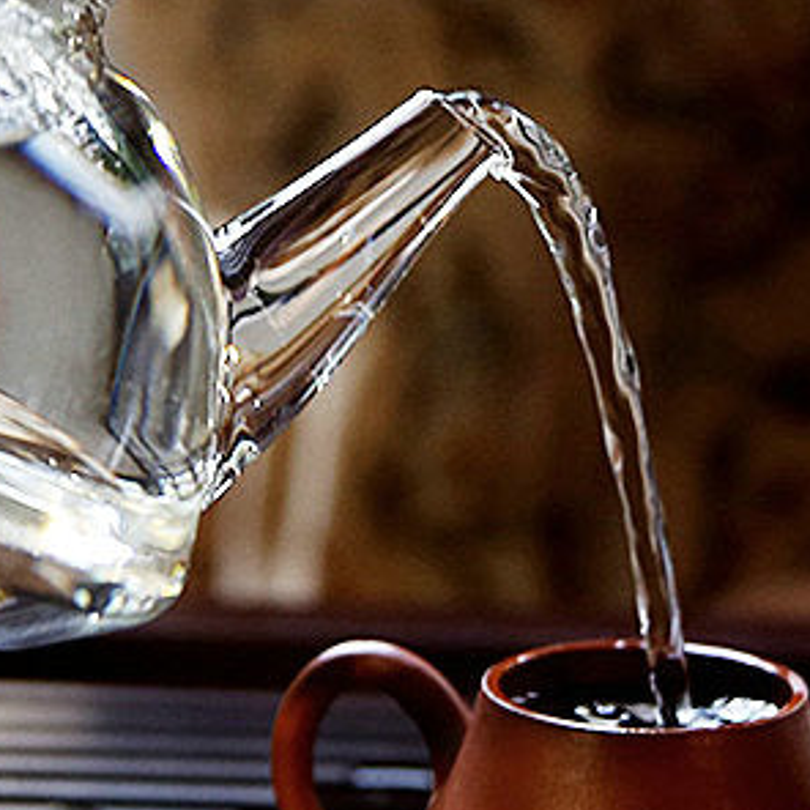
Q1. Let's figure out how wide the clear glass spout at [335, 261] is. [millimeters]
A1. 22 millimeters

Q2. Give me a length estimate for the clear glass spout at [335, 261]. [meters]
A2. 0.062 meters

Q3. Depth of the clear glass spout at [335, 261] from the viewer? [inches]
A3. 22.8 inches

